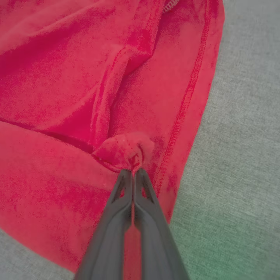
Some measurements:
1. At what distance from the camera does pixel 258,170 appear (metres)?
~0.13 metres.
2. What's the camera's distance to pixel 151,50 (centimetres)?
~16 centimetres.
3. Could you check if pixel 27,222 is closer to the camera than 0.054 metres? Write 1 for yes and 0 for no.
0
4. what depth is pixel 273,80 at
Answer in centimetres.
~16 centimetres.
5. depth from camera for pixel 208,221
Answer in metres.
~0.12 metres.
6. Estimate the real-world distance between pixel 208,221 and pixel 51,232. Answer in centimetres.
~10 centimetres.
